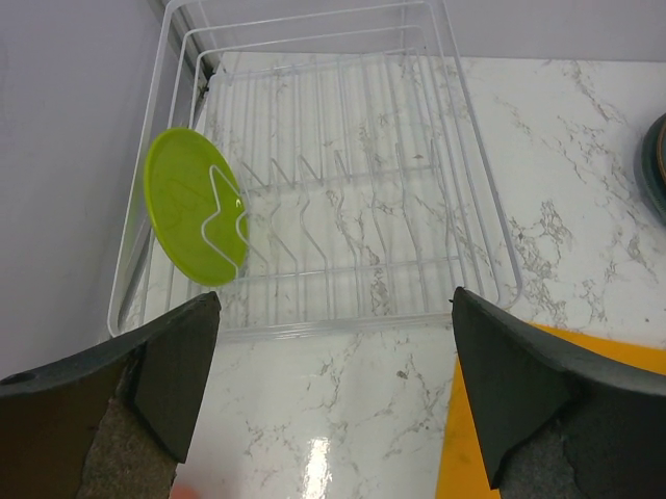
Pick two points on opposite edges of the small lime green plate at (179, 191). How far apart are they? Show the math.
Real size ≈ 14.6 cm
Opposite edges: (169, 129), (221, 284)
Apparent size = √((221 − 169)² + (284 − 129)²) = 163 px
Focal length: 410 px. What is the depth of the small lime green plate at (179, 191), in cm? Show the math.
Distance = focal length × real size / apparent size = 410 × 14.6 / 163 = 36.7 cm
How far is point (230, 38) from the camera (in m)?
0.563
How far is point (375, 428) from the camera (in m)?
0.361
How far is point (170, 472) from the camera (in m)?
0.107
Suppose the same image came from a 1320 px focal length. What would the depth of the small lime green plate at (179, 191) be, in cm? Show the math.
Distance = focal length × real size / apparent size = 1320 × 14.6 / 163 = 118.2 cm
